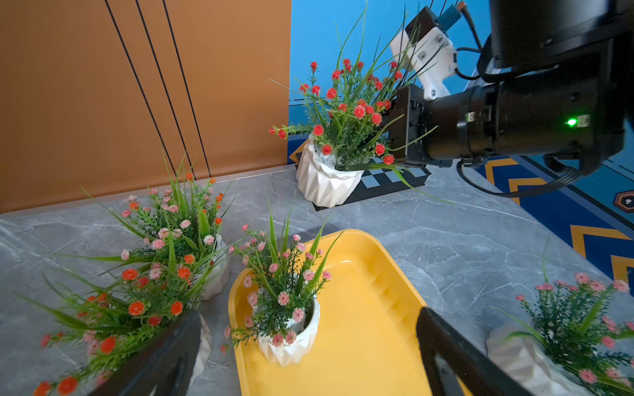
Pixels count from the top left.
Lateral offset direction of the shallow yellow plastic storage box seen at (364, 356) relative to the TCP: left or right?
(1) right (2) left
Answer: (1) right
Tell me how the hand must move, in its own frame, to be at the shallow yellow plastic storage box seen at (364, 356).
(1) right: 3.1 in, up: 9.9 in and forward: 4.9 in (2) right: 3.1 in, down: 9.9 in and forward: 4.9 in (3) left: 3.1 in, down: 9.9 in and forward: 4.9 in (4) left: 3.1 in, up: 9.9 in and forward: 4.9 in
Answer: (2) right: 3.1 in, down: 9.9 in and forward: 4.9 in
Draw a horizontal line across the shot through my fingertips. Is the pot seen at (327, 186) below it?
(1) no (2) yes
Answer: (1) no
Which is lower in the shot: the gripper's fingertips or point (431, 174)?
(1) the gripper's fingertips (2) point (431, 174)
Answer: (1) the gripper's fingertips
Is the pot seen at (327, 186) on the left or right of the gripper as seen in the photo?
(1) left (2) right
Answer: (2) right
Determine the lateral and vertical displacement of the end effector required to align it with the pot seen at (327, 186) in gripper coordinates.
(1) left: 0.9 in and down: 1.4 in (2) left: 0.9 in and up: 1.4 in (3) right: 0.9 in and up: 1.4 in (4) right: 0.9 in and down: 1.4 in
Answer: (4) right: 0.9 in and down: 1.4 in
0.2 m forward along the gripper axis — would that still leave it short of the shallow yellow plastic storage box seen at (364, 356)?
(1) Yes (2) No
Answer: (2) No
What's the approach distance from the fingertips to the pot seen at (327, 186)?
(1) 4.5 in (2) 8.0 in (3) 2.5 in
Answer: (2) 8.0 in
